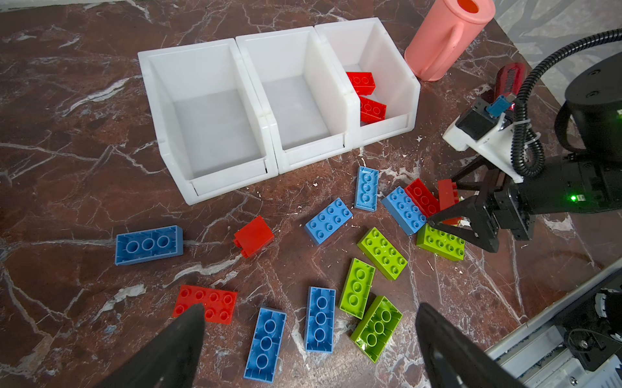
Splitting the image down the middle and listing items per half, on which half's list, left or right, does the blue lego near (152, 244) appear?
left
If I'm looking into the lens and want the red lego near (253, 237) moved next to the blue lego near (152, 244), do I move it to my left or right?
right
